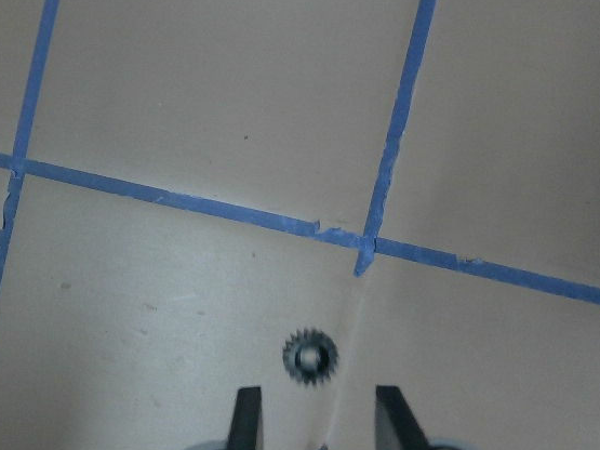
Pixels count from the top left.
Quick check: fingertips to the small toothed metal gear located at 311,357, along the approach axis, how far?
0.163 meters ahead.

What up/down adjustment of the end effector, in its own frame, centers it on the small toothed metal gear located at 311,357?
It's 0.039 meters down in the gripper's frame.

